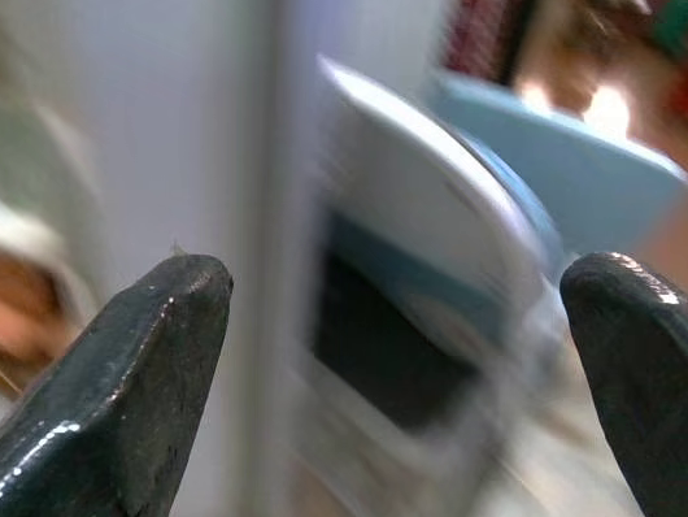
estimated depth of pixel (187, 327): 8 cm
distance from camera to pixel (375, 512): 89 cm
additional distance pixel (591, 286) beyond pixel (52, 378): 3 cm
